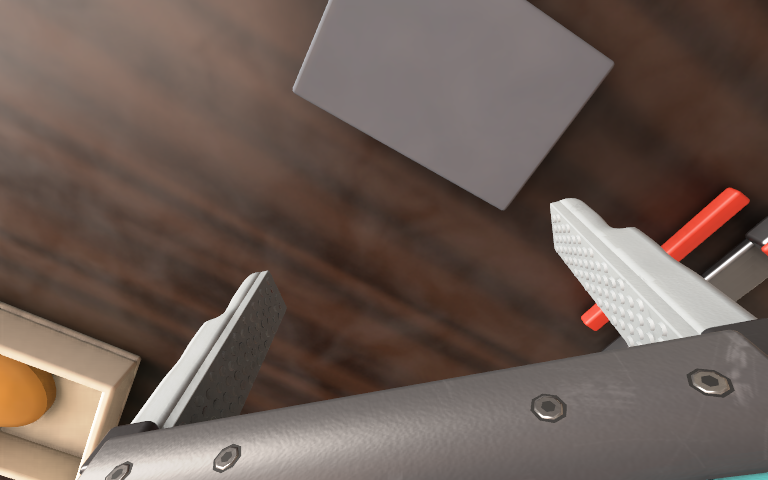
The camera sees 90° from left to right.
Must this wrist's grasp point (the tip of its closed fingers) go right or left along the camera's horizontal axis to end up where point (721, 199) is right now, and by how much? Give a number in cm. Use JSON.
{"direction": "right", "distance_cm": 17.6}

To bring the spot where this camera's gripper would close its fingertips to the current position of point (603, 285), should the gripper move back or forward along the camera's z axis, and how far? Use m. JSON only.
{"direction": "back", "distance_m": 0.046}

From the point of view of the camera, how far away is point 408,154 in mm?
186

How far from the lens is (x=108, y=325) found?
27.9cm

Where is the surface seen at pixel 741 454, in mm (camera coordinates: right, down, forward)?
(40, 24, 43)

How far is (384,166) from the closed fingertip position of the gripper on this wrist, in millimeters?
84

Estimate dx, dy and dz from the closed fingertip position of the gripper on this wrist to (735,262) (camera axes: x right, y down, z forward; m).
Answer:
(0.201, 0.006, 0.077)

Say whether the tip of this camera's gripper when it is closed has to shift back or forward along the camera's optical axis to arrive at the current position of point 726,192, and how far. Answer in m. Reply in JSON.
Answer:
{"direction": "forward", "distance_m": 0.058}

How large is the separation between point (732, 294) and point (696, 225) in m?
0.06

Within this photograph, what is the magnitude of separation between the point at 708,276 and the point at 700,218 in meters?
0.05

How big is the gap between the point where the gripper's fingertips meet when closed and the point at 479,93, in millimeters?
83

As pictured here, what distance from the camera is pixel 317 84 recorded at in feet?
0.57

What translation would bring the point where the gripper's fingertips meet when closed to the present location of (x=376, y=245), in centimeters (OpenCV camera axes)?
(-1.4, -0.4, 9.0)

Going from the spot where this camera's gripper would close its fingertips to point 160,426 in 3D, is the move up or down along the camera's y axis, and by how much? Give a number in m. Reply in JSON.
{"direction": "down", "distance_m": 0.037}

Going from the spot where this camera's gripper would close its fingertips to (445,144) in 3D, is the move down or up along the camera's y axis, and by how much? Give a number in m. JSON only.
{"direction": "up", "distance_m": 0.053}

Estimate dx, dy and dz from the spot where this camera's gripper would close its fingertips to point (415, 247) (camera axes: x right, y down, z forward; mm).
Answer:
(11, -3, 89)

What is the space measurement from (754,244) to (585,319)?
0.325ft

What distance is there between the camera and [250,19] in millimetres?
189

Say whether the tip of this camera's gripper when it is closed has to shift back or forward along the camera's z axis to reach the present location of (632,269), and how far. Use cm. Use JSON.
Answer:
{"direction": "back", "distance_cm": 5.8}

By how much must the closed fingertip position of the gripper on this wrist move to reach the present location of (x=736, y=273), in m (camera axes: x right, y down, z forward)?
(0.205, 0.013, 0.081)
